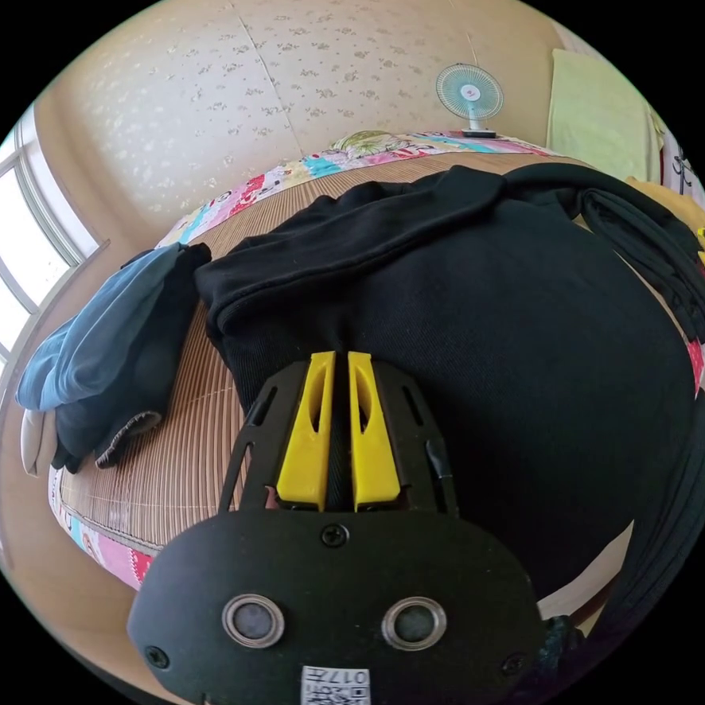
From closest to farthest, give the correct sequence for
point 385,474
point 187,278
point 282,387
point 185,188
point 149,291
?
point 385,474
point 282,387
point 149,291
point 187,278
point 185,188

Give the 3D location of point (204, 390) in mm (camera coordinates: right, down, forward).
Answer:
(-132, 33, 172)

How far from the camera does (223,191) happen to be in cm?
104.2

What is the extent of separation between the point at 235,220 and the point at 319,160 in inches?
25.78

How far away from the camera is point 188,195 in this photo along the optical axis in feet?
3.203

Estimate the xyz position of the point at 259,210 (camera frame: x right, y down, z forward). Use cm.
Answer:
(-24.5, -38.1, 49.6)

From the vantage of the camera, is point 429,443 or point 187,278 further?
point 187,278

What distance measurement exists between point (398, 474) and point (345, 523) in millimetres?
25

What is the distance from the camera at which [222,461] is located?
0.430 feet

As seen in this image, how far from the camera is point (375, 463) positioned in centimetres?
6.9

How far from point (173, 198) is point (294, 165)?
841 millimetres

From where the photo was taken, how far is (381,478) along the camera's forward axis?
0.064m

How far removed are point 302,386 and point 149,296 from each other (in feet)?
0.890

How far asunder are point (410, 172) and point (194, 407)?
0.631 m

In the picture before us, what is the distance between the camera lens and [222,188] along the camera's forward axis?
1031mm

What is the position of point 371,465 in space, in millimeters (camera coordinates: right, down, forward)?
(7, 37, 68)

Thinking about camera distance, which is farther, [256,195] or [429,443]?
[256,195]

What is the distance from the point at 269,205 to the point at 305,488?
25.34 inches

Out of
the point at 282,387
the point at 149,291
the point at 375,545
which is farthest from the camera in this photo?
the point at 149,291

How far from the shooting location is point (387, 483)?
63 millimetres

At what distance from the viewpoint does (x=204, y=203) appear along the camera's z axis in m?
1.055

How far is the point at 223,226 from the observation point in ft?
1.746

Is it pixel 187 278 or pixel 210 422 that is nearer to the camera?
pixel 210 422
